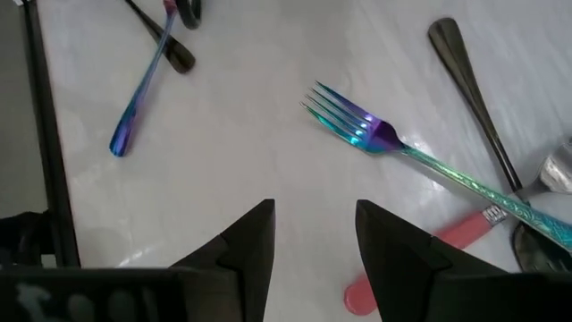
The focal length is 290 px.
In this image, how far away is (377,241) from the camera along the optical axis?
0.277ft

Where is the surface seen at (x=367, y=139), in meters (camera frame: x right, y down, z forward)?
(0.051, -0.015, 0.191)

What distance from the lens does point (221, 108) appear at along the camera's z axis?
228mm

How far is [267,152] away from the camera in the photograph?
21.4 cm

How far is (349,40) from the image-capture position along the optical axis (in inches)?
8.47

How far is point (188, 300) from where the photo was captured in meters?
0.035

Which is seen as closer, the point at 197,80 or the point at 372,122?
the point at 372,122

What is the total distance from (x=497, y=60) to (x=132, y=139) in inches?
10.98

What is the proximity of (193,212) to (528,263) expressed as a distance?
219 mm

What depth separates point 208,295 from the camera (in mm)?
42

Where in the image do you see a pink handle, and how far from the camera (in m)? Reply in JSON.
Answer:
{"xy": [451, 234], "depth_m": 0.171}

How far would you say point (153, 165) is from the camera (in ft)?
0.766

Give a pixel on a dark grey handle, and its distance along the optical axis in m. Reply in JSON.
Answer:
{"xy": [469, 80], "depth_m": 0.189}

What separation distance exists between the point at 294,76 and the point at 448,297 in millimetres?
190

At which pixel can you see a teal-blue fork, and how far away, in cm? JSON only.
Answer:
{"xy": [384, 138], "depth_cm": 18.8}

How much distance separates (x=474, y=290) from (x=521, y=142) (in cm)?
17.7

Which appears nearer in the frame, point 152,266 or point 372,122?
point 372,122

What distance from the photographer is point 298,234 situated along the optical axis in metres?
0.200

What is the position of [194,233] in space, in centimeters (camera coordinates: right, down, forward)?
(-7.1, 5.3, 21.6)

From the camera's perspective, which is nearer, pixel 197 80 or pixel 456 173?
pixel 456 173
